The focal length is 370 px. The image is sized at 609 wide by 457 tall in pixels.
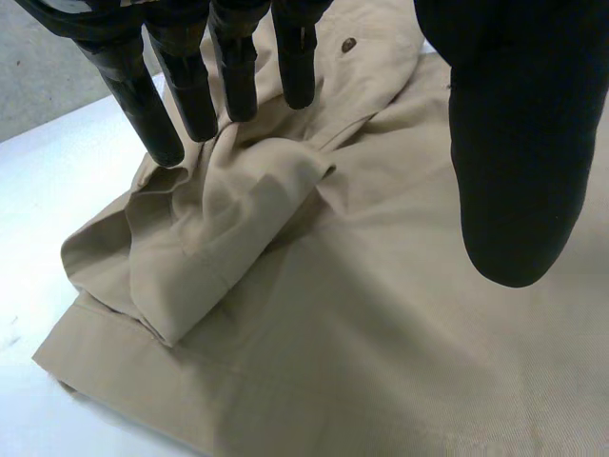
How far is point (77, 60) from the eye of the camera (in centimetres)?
66.7

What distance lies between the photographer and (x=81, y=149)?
57.0 centimetres

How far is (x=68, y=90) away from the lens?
68.1 cm

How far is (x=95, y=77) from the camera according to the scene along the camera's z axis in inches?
27.20

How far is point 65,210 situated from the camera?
473 millimetres

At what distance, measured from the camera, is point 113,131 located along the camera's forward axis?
1.940 ft

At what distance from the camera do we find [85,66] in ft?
2.21

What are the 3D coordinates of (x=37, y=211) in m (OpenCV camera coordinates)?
(-0.348, -0.026, 0.480)

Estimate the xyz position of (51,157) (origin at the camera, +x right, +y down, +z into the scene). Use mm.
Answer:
(-394, -115, 575)

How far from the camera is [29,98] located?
657 millimetres

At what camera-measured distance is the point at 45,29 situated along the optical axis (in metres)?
0.63
